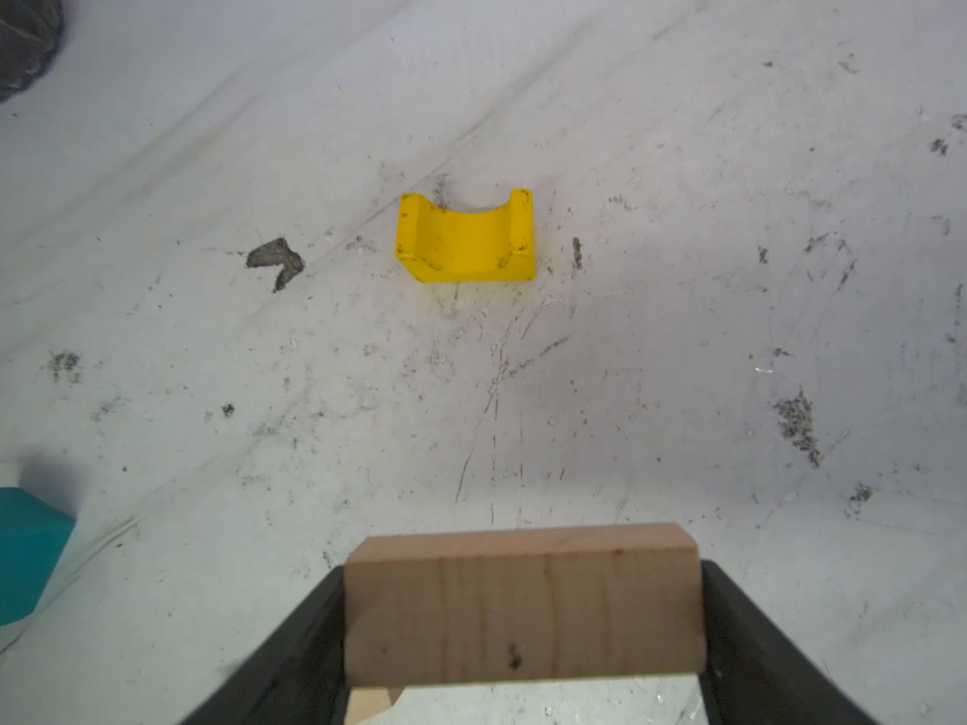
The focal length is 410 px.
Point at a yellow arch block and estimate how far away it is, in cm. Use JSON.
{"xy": [449, 248], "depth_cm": 18.8}
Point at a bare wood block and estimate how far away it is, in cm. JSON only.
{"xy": [553, 602], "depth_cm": 8.5}
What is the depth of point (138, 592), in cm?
18.3
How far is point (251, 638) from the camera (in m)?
0.17
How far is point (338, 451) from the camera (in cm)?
18.7
